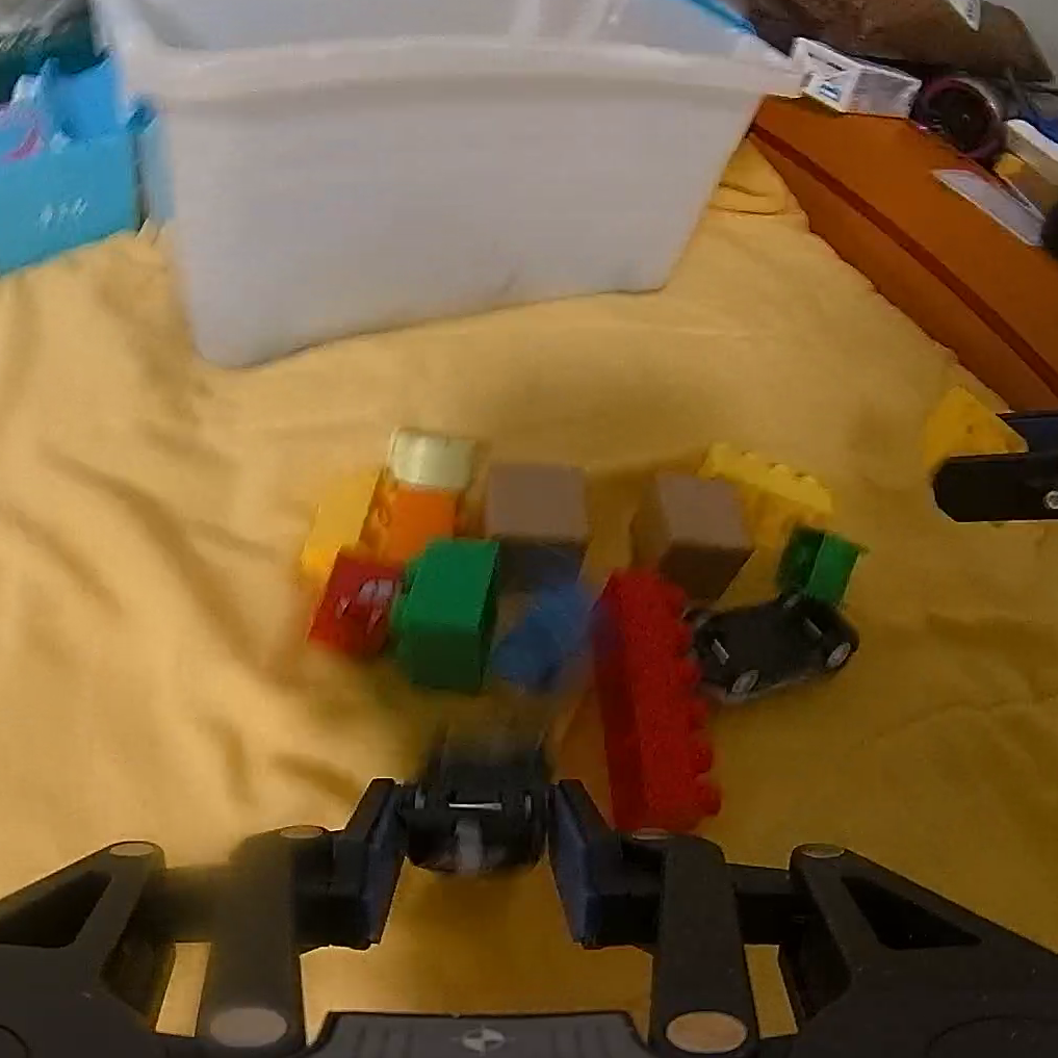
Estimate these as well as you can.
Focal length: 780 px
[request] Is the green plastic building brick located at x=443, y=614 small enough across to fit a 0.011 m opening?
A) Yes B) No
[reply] B) No
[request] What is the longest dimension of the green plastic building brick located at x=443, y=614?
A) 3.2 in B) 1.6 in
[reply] B) 1.6 in
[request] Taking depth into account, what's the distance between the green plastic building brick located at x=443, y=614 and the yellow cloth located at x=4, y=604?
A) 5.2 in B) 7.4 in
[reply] A) 5.2 in
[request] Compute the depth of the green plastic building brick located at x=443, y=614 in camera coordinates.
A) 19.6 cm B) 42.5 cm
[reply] A) 19.6 cm
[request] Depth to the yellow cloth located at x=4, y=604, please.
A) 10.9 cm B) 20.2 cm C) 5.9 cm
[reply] B) 20.2 cm
